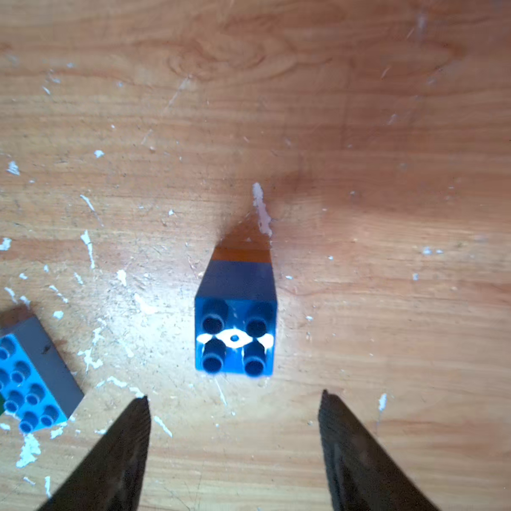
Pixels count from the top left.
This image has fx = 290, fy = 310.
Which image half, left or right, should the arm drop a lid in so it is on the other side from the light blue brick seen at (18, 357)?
Right
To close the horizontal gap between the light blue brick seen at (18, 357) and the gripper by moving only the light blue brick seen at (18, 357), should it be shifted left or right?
Right
